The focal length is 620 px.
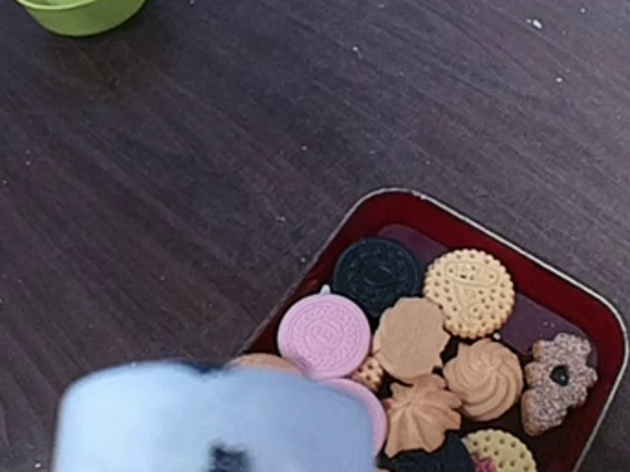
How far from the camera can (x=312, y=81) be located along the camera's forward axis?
0.397 m

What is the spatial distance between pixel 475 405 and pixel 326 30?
10.59 inches

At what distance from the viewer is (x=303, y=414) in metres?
0.076

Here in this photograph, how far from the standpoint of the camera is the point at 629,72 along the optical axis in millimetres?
404

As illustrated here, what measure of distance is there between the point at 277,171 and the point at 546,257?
164 millimetres

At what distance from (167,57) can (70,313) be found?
0.630 feet

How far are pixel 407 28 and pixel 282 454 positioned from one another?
0.395 metres

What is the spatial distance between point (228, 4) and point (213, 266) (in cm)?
21.1

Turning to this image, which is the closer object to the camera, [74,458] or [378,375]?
[74,458]

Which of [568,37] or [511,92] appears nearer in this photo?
[511,92]

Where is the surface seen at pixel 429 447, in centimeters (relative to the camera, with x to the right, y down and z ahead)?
(5.2, 9.4, 26.4)

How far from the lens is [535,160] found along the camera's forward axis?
14.50 inches

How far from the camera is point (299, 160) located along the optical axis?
0.368 m

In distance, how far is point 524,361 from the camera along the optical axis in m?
0.304

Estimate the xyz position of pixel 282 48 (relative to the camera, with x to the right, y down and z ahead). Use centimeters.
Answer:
(-2.1, -12.8, 41.2)

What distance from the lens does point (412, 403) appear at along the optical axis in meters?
0.276

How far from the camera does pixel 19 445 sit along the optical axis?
0.933 ft

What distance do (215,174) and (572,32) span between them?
284 millimetres

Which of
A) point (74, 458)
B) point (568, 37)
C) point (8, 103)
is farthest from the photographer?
point (568, 37)

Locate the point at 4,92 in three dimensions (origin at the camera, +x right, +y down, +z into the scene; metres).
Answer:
(-0.221, -0.101, 0.396)

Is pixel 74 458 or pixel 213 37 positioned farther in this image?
pixel 213 37

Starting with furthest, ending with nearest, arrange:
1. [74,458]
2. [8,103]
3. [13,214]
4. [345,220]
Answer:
[8,103]
[13,214]
[345,220]
[74,458]

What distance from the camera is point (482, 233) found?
1.058 ft
